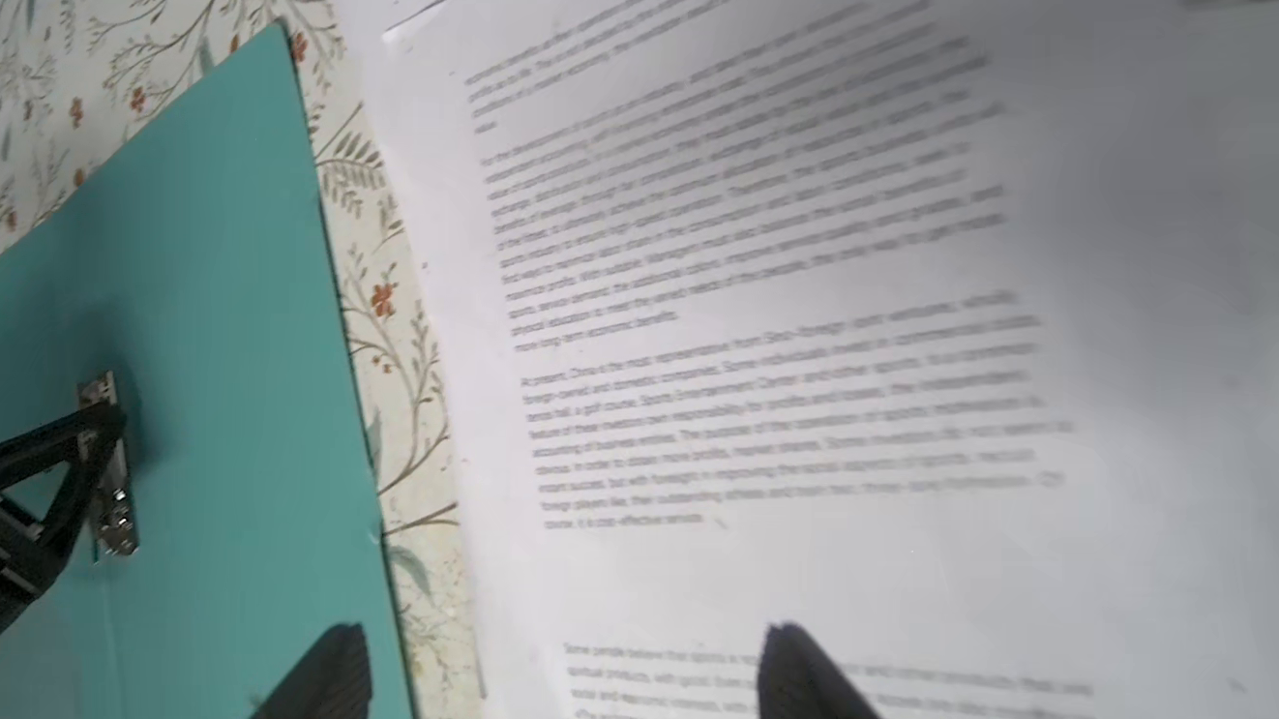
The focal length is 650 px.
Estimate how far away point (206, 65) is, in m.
0.32
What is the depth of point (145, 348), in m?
0.35
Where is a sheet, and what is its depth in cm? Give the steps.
Pixel: (795, 146)
Endpoints: (461, 484), (1241, 281)
Span in pixels = √((1241 − 461)² + (484 − 281)²) = 806 px
Physical span ≈ 21.1 cm
Distance from the camera = focal length × physical span / span in pixels = 650 × 21.1 / 806 = 17.0 cm
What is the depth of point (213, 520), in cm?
32.4
